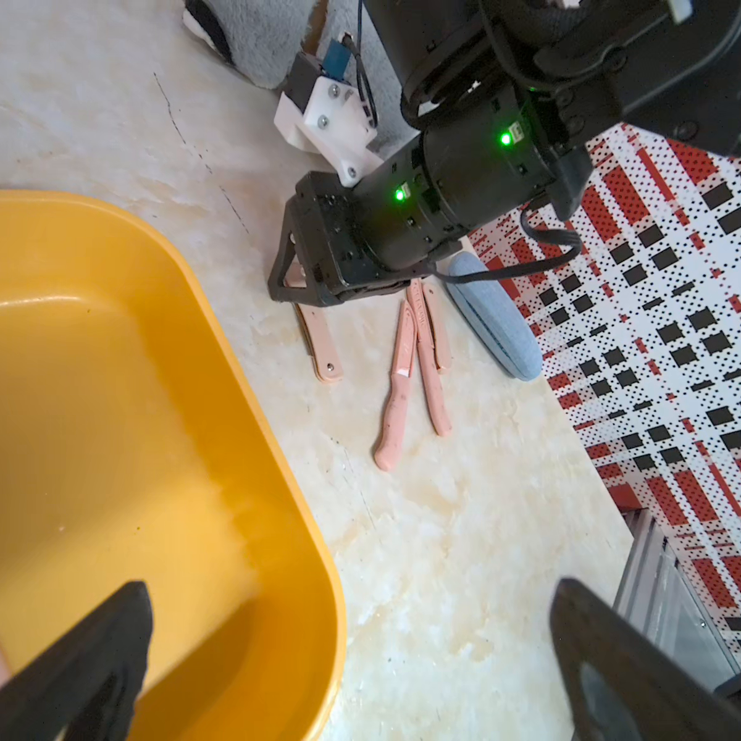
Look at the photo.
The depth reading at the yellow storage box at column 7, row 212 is 17.7 centimetres.
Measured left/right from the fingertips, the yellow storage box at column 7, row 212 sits 14.5 centimetres left.
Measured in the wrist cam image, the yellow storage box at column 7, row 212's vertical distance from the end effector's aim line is 6.3 centimetres up.
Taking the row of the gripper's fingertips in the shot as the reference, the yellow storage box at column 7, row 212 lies above it.
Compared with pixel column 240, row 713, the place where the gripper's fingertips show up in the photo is higher.
